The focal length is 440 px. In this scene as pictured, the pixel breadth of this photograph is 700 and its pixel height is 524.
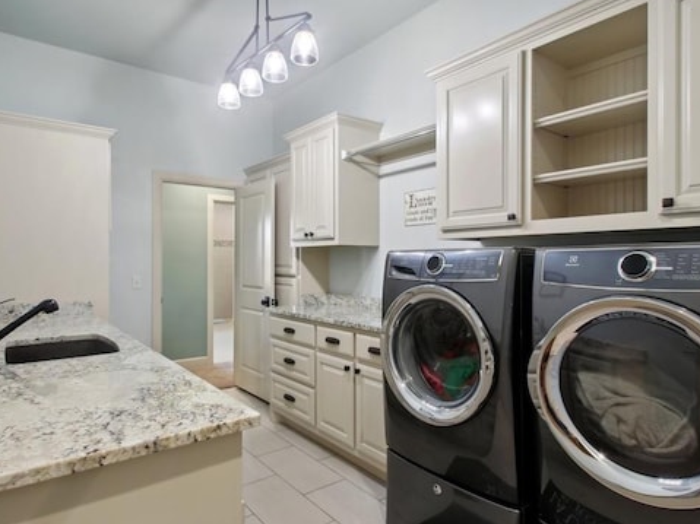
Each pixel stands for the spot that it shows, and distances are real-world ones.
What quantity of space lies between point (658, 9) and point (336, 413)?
246 centimetres

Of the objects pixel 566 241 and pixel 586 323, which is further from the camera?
pixel 566 241

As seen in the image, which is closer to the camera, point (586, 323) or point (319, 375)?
point (586, 323)

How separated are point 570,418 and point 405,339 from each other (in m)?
0.75

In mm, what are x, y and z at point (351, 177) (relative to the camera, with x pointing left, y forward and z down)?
(-8, 3110, -606)

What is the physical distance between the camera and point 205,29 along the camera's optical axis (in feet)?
10.3

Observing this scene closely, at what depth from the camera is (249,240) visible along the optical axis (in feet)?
13.3

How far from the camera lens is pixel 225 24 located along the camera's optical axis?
3041 mm

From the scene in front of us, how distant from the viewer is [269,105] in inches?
177

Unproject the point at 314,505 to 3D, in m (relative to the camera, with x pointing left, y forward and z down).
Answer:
(0.18, 2.24, 1.24)

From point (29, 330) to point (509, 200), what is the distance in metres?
2.49

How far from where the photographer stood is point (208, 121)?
413cm

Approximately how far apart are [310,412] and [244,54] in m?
2.86

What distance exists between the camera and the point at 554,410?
55.5 inches

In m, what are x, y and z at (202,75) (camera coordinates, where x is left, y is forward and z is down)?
(1.33, 3.88, -1.69)

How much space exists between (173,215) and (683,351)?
502 centimetres

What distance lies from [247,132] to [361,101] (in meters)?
1.48

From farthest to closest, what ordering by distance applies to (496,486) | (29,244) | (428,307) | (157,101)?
1. (157,101)
2. (29,244)
3. (428,307)
4. (496,486)

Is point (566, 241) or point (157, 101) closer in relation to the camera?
point (566, 241)

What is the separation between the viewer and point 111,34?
125 inches

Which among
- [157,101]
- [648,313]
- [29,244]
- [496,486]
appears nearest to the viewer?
[648,313]

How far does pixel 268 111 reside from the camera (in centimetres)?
450

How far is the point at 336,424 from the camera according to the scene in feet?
8.86
